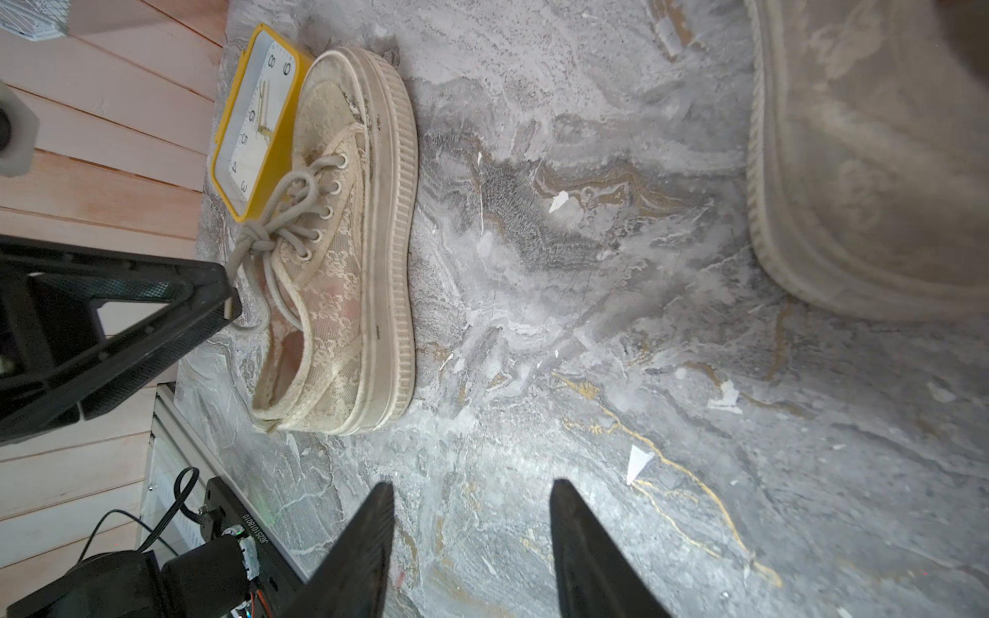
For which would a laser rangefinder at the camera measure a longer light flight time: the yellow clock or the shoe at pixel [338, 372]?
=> the yellow clock
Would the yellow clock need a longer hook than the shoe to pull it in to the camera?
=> yes
